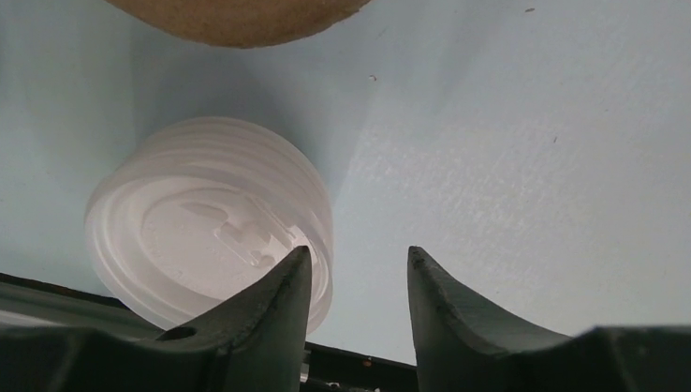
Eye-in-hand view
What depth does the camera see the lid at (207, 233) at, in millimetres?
156 mm.
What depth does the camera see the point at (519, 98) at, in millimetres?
161 mm.
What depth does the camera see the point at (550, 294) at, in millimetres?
223 mm.
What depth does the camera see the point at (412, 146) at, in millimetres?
176 mm.
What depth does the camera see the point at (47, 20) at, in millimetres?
154 mm.
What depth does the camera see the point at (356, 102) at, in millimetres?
166 mm.
